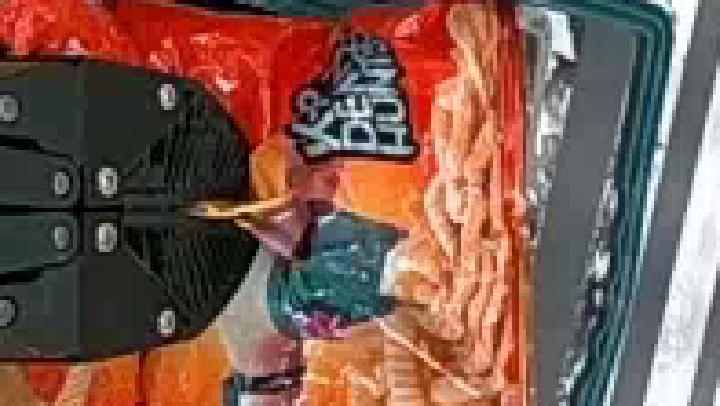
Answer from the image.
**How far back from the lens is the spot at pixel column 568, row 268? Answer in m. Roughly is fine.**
approximately 2.3 metres

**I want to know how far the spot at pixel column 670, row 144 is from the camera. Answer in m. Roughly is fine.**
approximately 2.6 metres

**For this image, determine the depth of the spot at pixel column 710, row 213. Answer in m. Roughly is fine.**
approximately 3.1 metres

